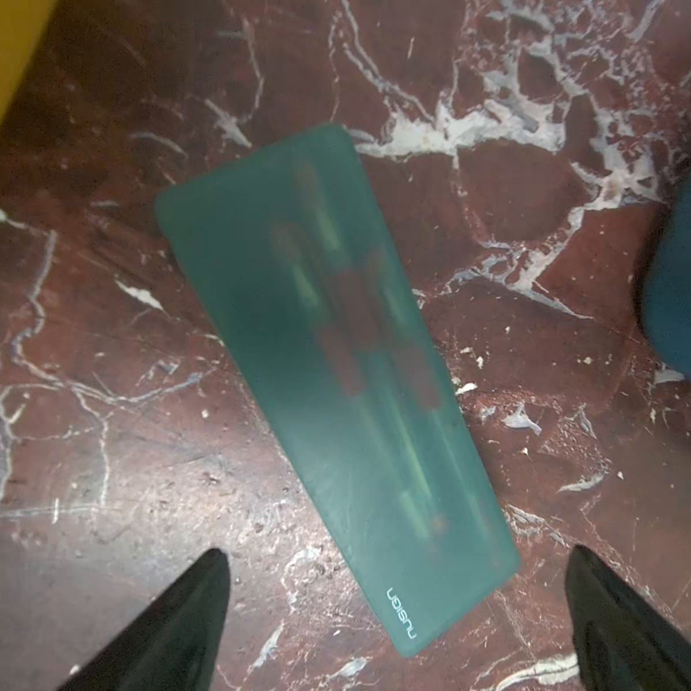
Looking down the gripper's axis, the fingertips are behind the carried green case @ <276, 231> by 73 millimeters.
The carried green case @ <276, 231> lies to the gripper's left.
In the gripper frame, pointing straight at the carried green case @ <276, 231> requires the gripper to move up.
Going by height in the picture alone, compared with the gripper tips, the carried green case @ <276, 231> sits higher.
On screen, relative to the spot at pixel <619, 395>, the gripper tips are lower.
